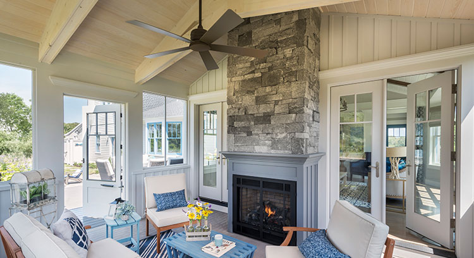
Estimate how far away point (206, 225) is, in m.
2.545
